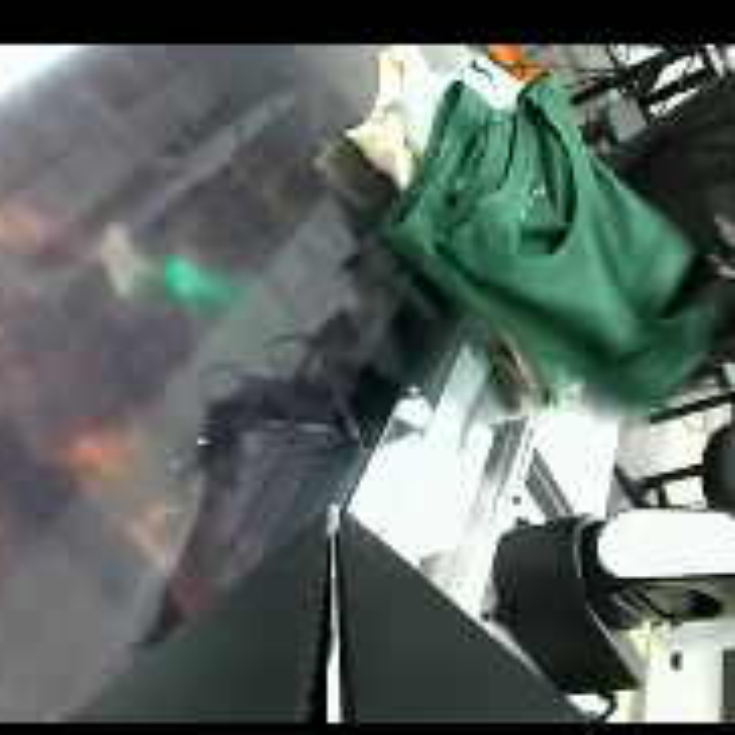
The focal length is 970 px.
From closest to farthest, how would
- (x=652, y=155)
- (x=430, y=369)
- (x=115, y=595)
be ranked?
(x=115, y=595) → (x=430, y=369) → (x=652, y=155)

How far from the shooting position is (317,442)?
65.2cm

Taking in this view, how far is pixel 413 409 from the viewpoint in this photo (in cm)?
76.8

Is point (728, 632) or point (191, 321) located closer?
point (191, 321)

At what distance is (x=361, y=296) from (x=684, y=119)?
1.083 meters

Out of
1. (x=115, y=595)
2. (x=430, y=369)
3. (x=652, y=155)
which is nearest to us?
(x=115, y=595)

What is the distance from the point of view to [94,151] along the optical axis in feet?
1.813

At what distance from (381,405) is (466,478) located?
0.119m

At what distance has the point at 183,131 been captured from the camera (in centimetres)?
62.7

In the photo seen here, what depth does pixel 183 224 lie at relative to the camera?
600 millimetres

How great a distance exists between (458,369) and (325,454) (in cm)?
23.0

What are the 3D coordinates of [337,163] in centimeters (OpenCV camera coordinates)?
(-2.4, -16.3, 78.1)

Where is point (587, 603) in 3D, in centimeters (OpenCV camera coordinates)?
(16.1, 17.3, 71.0)

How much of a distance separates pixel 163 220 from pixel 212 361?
90mm

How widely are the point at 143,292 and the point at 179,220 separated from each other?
0.220ft

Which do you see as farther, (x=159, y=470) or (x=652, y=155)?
(x=652, y=155)

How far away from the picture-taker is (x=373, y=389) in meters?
0.730

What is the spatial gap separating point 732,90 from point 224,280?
1231 millimetres

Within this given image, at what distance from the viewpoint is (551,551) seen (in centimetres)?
73.3

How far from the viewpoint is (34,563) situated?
0.441 m

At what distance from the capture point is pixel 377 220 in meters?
0.807

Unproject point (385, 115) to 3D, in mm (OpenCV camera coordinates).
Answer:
(14, -200, 776)

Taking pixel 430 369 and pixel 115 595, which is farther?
pixel 430 369
